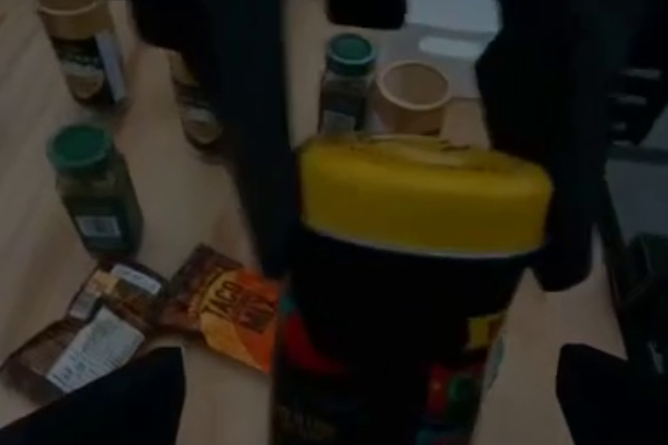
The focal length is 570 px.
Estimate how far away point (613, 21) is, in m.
0.113
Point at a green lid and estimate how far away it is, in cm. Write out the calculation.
Position in the image: (82, 146)
Endpoints: (47, 149), (112, 149)
Apparent size = 112 - 47 = 65 px
Real size: about 4.3 cm
Distance = focal length * real size / apparent size = 570 * 4.3 / 65 = 37.7 cm
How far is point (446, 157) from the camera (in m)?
0.099
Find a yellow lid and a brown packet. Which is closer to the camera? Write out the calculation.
Yellow lid: at (414, 193), depth: about 8.9 cm
Brown packet: at (89, 341), depth: about 40.2 cm
Depths: 8.9 < 40.2
Closer to the camera: yellow lid
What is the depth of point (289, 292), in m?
0.106
